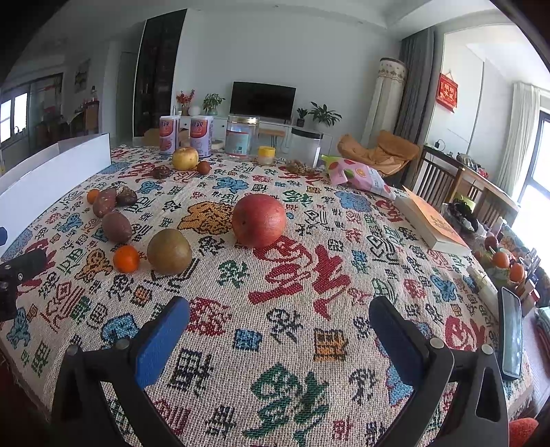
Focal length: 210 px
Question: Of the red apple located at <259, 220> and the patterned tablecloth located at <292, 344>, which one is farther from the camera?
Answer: The red apple.

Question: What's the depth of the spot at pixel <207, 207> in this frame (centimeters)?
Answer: 32.9 cm.

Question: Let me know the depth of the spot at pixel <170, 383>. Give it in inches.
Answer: 4.7 in.

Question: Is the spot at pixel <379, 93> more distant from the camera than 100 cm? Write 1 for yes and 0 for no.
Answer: 1

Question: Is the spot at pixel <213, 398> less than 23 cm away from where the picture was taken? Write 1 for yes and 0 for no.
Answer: 1

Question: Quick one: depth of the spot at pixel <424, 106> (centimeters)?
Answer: 164.0 cm.

